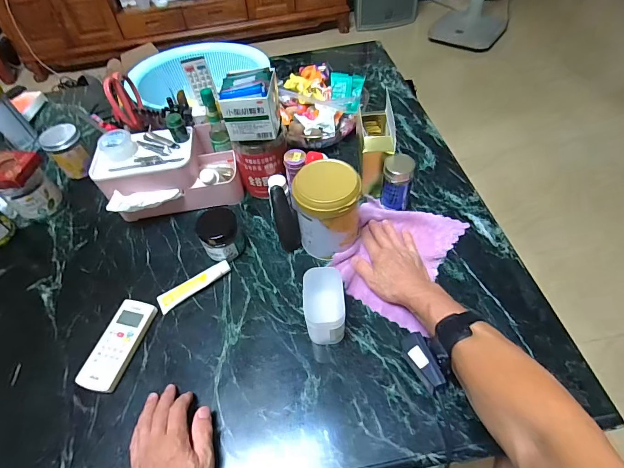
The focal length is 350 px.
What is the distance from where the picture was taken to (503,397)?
0.338 m

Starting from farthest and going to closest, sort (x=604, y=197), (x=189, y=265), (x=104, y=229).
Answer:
(x=604, y=197) > (x=104, y=229) > (x=189, y=265)

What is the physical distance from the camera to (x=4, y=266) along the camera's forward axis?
0.656 metres

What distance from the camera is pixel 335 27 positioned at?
7.435 ft

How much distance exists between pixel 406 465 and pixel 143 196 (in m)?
0.580

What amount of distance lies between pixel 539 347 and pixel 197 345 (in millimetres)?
487

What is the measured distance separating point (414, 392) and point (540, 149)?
1204 mm

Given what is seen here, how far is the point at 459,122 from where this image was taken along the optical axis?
1.702 m

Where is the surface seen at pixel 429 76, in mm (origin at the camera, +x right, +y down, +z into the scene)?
(740, -995, 2229)

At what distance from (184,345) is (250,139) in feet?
1.115

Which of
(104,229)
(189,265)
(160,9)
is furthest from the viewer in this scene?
(160,9)

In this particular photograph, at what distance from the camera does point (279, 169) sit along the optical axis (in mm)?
653

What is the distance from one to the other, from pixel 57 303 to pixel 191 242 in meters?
0.237

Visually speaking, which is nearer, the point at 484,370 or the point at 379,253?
the point at 484,370

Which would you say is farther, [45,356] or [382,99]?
[382,99]

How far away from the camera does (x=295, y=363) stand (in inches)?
19.70

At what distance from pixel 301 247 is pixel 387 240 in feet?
0.490

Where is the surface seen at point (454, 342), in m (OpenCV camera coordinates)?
(0.166, 0.126, 0.412)

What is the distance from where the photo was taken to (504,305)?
20.89 inches

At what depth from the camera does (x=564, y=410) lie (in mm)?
299

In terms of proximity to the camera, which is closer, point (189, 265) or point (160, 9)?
point (189, 265)

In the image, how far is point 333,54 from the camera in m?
1.050

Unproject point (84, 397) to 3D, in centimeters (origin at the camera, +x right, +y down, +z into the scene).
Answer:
(-31.8, 22.9, 49.3)
